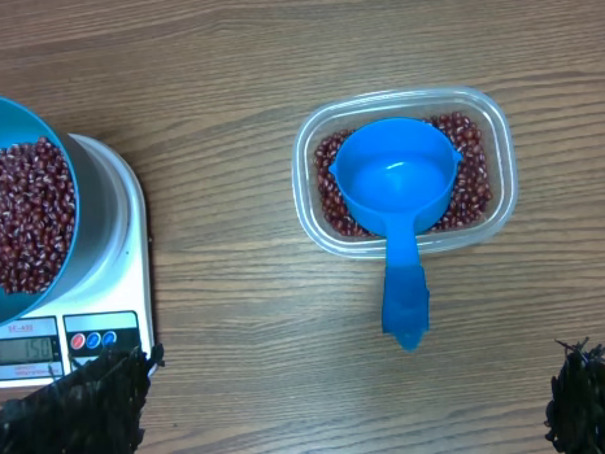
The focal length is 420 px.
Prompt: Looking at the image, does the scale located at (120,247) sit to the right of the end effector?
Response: No.

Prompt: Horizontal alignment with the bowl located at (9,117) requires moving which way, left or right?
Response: Left.

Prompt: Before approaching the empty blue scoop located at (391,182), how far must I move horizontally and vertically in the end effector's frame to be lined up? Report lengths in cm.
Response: Right by 2.6 cm, down by 4.1 cm.

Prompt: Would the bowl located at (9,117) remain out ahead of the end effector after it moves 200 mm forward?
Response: Yes.

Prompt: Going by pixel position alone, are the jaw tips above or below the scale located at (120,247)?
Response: Below.

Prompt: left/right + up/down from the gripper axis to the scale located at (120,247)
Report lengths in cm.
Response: Left by 20.2 cm, down by 9.9 cm.

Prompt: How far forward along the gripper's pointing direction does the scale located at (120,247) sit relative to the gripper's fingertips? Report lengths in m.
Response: 0.240 m.

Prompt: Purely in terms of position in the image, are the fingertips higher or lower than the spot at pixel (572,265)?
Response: Lower.

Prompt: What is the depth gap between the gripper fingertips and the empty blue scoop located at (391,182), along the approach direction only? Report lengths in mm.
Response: 243 mm.

